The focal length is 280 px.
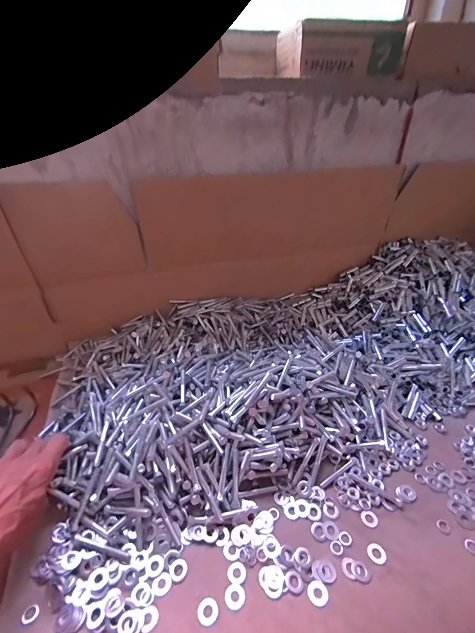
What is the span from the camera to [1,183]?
0.398 m

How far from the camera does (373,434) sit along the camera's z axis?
0.370 m

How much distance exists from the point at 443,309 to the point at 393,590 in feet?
1.467

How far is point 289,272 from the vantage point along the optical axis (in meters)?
0.633

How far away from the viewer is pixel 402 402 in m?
0.414

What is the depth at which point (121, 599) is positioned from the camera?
9.94 inches

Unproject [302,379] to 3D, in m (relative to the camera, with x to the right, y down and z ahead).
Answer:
(0.088, 0.086, 0.384)

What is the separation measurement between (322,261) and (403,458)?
15.61 inches

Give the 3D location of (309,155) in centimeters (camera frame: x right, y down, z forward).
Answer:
(12.4, -27.8, 48.9)

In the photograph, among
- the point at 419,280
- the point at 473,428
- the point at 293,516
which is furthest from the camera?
the point at 419,280

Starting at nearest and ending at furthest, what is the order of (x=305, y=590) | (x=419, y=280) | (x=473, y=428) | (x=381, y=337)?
(x=305, y=590)
(x=473, y=428)
(x=381, y=337)
(x=419, y=280)

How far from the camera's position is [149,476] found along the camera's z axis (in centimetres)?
31.5

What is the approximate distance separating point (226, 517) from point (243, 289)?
0.426 metres

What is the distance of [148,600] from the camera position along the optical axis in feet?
0.826

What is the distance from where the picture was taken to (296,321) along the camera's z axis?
0.584 meters

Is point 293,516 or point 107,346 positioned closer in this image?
point 293,516

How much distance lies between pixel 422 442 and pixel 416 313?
254 millimetres

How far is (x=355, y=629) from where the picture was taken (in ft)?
0.774

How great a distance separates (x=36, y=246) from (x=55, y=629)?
468 mm

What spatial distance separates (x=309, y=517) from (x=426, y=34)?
912 mm

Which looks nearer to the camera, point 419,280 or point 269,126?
point 269,126

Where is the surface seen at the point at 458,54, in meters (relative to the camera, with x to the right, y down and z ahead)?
(0.413, -0.488, 0.530)
